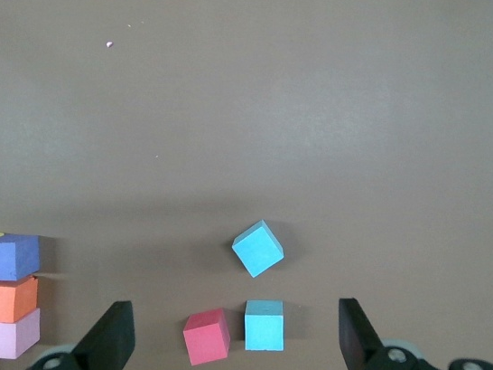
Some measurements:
Q1. How far into the scene is the red block seen at 207,336, counting from the camera?
A1. Around 55.6 centimeters

Q2. Straight-line distance, gripper fingertips to the light blue cube seen at 256,247?
A2. Around 38.5 centimeters

Q3. How far apart sideways are the gripper tips and the red block seen at 207,336, and in what direction?
A3. Left: 7.1 centimeters

